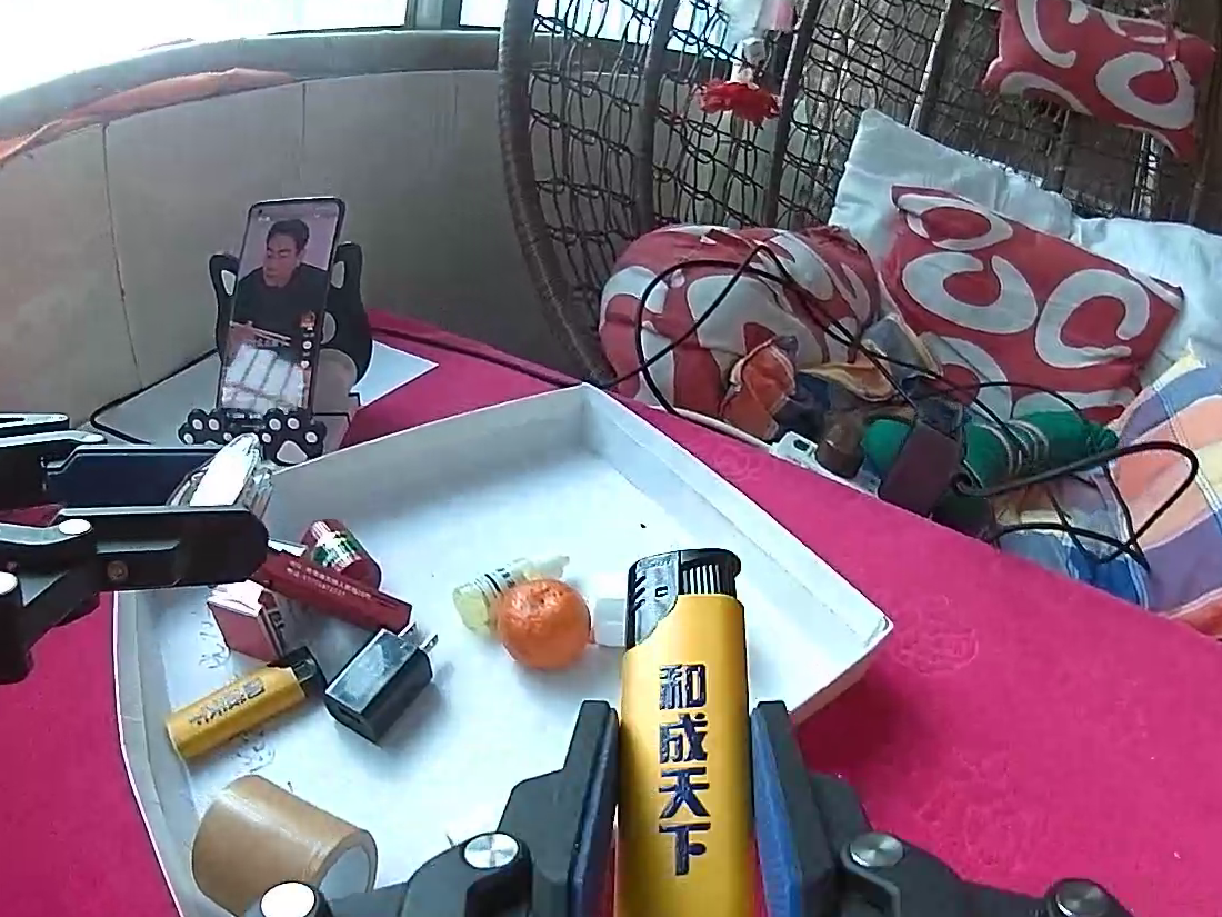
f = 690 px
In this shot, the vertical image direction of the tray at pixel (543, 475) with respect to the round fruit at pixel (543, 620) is up.
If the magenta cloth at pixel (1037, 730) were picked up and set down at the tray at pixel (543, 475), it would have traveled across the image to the left.
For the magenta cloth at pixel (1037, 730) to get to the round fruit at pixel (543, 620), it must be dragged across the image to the left.
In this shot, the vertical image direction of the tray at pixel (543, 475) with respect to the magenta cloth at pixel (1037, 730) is up.
